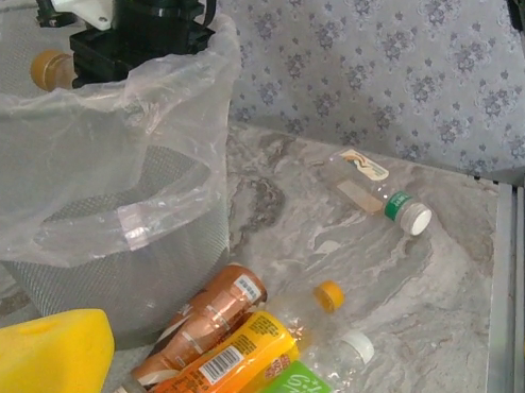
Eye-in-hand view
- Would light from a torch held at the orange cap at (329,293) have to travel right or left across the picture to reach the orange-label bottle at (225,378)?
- left
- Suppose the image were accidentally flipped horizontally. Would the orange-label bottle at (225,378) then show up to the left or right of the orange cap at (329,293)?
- right
